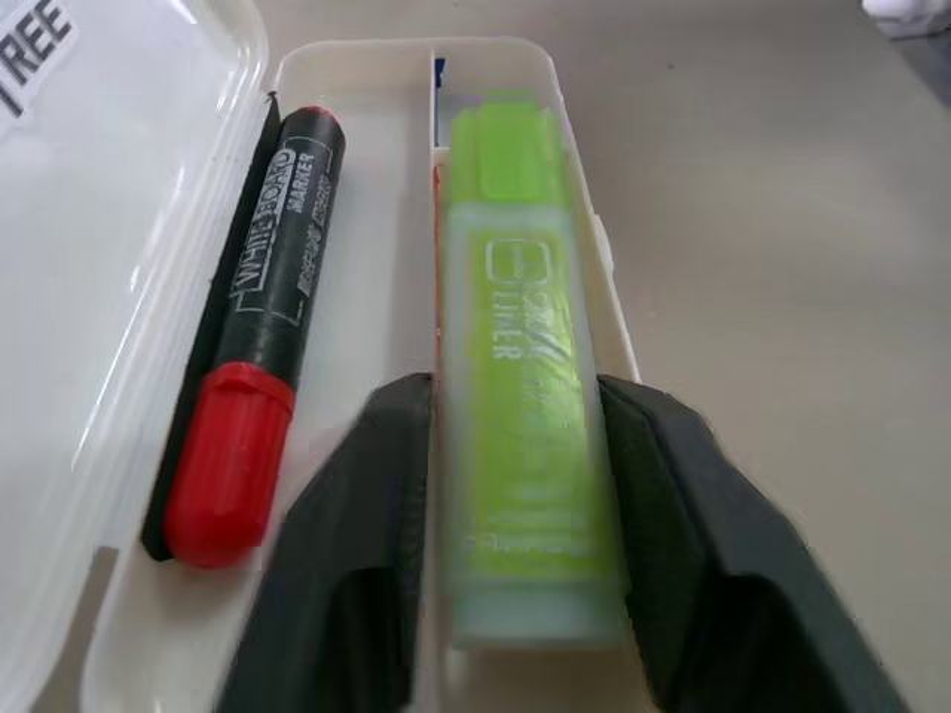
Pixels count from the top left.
Prompt: Swinging the camera left or right: which one points it more at the lid?
Response: left

Prompt: Pulling the lid toward the side edge of the photo it's closest to: left or right?
Response: left

